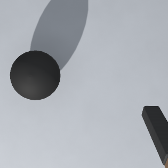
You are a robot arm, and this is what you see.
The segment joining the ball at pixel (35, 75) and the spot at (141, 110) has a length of fifteen centimetres.
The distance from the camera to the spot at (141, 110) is twenty-six centimetres.
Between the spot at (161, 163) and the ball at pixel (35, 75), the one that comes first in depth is the ball at pixel (35, 75).
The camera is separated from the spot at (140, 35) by twenty-five centimetres.
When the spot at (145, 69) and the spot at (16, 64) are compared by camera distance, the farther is the spot at (145, 69).
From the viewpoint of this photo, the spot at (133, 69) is twenty-six centimetres away.
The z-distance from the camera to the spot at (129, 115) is twenty-six centimetres.
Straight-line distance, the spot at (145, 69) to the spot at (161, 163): thirteen centimetres.
